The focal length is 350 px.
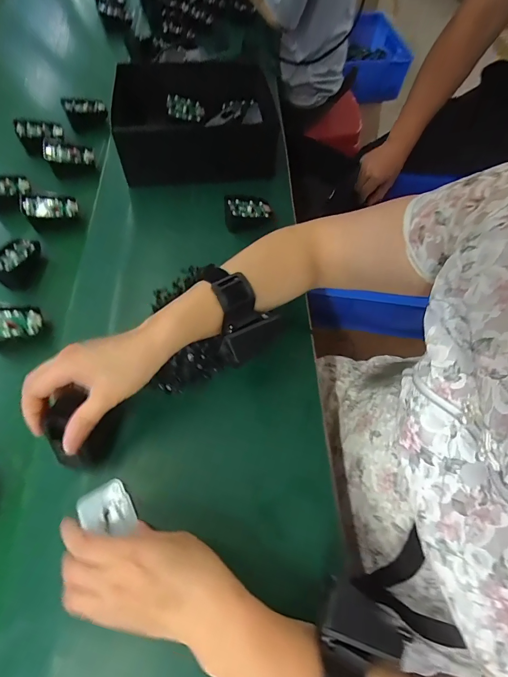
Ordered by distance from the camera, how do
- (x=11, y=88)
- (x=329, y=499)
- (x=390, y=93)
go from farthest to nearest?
(x=11, y=88) > (x=390, y=93) > (x=329, y=499)

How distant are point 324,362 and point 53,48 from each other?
182.5cm

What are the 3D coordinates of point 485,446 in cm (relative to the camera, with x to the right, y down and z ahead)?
(13.7, 6.4, 20.5)

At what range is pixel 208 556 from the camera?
10.49 inches

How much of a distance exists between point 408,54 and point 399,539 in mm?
1455

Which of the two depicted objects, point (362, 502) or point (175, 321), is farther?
point (362, 502)

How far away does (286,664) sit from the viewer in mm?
230

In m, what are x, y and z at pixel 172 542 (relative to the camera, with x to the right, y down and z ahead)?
(-0.062, 0.156, 0.264)

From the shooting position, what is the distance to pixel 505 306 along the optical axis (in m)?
0.20

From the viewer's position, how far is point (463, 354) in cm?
24.4

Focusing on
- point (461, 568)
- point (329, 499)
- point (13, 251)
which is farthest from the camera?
point (13, 251)

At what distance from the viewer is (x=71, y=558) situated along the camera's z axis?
258 mm

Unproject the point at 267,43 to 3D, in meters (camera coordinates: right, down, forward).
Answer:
(0.028, -0.604, 0.709)

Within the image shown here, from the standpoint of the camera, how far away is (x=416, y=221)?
26.5cm

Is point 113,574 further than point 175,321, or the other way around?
point 175,321

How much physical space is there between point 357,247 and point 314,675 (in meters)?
0.33

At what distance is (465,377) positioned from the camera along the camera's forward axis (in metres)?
0.25

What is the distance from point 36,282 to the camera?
0.45 meters

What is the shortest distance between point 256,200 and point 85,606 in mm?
484

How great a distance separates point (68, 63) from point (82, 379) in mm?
1874

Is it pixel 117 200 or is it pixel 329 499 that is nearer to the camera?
pixel 329 499

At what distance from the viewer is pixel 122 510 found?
325 millimetres

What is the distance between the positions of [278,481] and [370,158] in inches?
27.76
